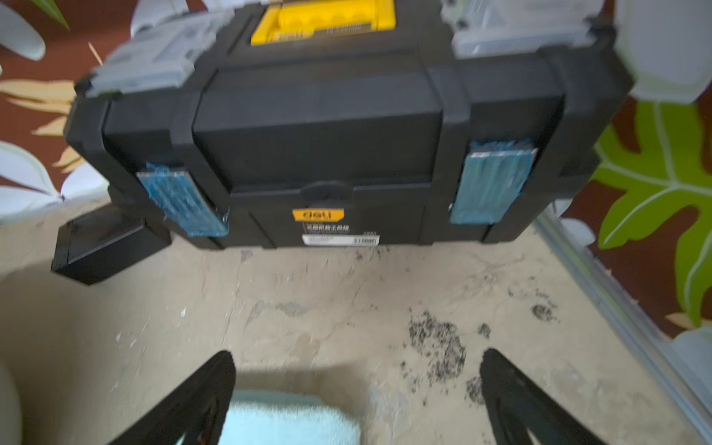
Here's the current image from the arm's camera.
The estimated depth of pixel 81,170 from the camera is 41.4 centimetres.
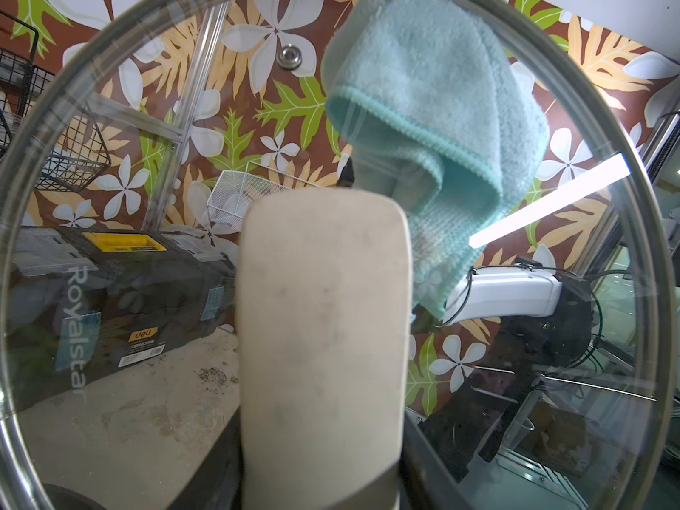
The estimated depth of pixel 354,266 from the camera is 6.3 centimetres.
